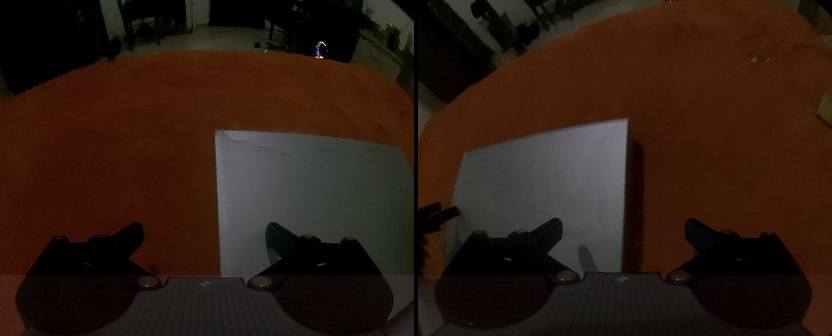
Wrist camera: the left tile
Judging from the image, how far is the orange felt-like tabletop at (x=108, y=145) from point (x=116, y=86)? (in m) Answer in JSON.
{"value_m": 0.185}

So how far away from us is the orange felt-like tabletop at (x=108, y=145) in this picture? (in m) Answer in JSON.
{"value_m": 0.260}

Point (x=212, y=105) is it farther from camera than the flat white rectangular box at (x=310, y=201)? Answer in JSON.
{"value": true}

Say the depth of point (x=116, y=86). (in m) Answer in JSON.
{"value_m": 0.354}

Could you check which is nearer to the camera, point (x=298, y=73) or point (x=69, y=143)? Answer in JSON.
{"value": "point (x=69, y=143)"}

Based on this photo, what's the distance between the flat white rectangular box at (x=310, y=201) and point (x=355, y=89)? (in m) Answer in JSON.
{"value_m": 0.452}

